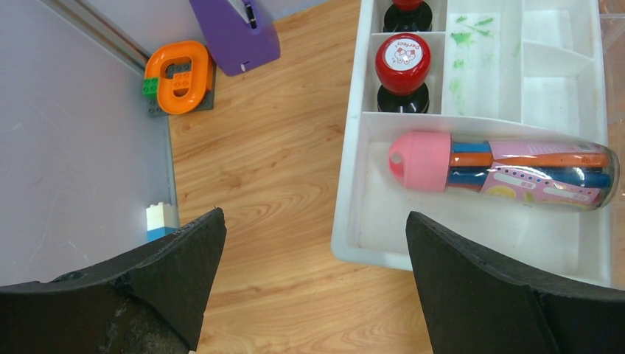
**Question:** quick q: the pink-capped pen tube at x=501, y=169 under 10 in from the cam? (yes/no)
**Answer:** yes

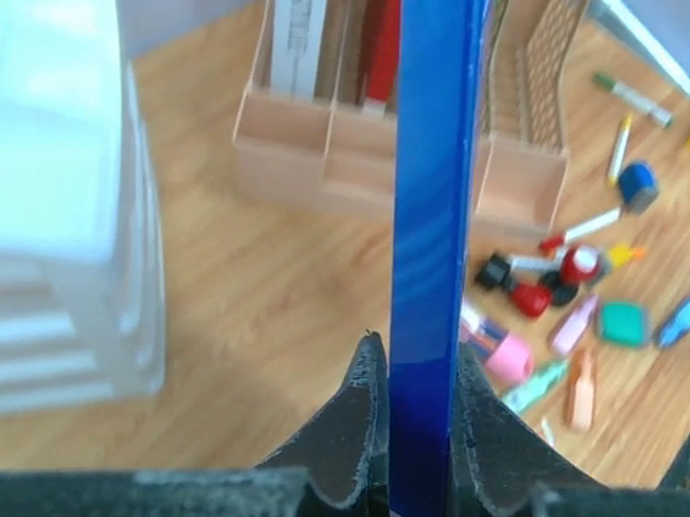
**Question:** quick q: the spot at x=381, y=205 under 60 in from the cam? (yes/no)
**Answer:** yes

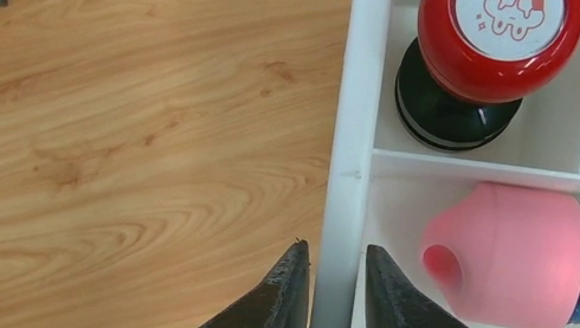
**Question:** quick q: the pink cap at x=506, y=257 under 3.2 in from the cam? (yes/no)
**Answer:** no

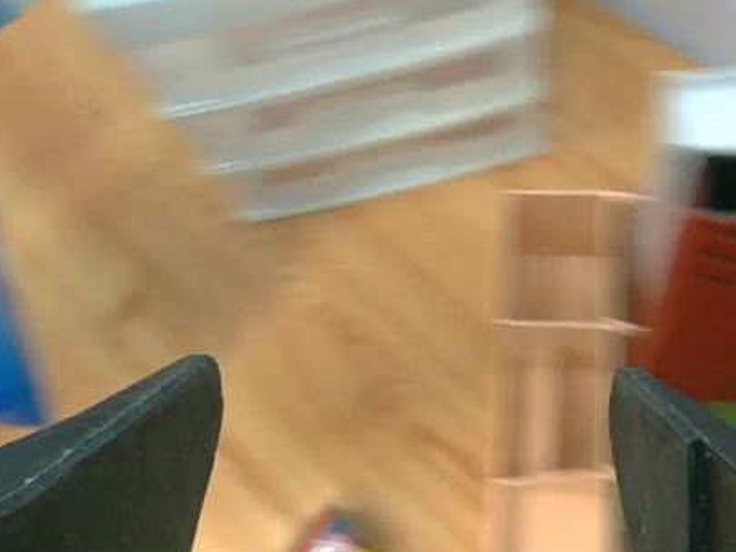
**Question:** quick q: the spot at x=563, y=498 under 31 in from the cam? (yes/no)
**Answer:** yes

